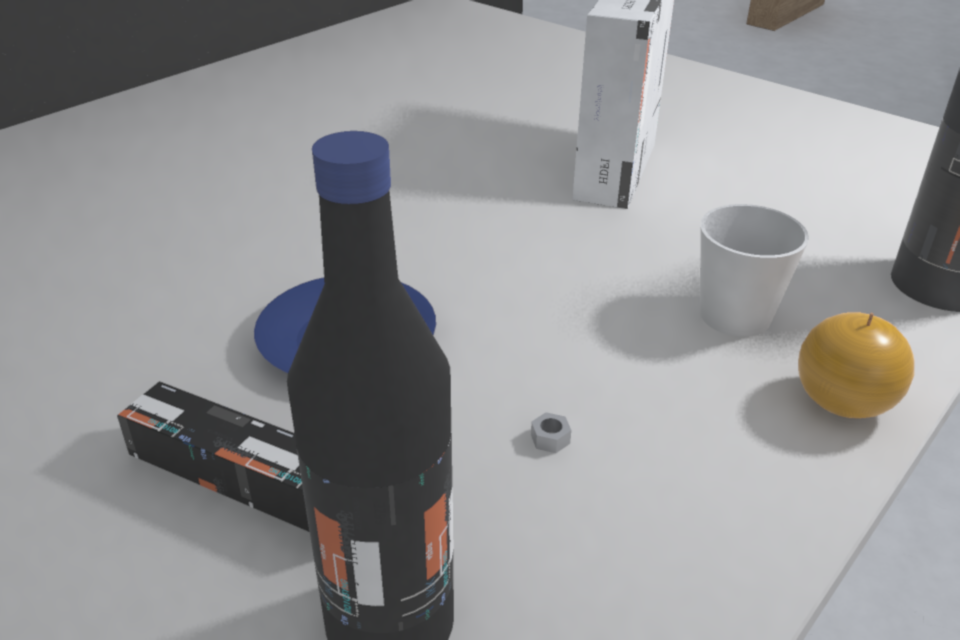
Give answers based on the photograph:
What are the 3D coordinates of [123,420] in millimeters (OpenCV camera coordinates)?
(-244, 69, 607)

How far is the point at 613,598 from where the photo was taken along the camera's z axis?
53.7 centimetres

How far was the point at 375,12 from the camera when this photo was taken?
1452 millimetres

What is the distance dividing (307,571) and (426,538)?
0.14 metres

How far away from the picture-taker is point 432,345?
40.3 cm

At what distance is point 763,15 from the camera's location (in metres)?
3.48

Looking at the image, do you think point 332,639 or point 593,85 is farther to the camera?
point 593,85

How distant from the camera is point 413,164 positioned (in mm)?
1006

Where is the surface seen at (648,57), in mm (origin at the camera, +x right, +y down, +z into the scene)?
(160, -250, 847)

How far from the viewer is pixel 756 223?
2.493ft

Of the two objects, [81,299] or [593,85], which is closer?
[81,299]

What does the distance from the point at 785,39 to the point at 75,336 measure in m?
3.24

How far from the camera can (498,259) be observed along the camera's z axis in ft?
2.77

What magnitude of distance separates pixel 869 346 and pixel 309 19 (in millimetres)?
1024

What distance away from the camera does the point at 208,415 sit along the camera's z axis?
608mm

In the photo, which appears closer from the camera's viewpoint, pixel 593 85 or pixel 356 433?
pixel 356 433

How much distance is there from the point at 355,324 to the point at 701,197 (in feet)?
2.15
